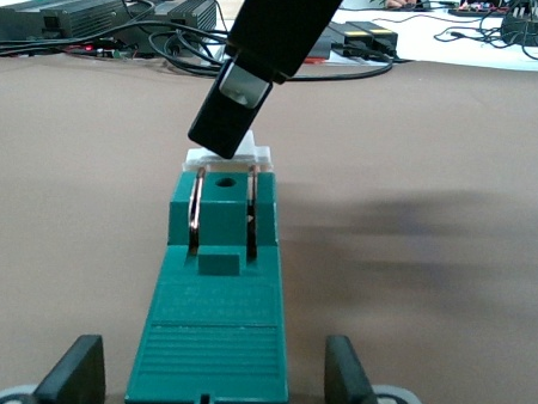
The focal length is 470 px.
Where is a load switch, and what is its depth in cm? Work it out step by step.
Pixel: (213, 314)
Endpoints: (152, 300), (282, 300)
Size in pixels = 282 - 152 = 130 px
Physical size ≈ 4.3 cm
Distance from the camera = focal length * physical size / size in pixels = 470 * 4.3 / 130 = 15.5 cm
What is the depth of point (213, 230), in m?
0.176
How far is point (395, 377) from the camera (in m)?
0.162
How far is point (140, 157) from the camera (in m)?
0.327
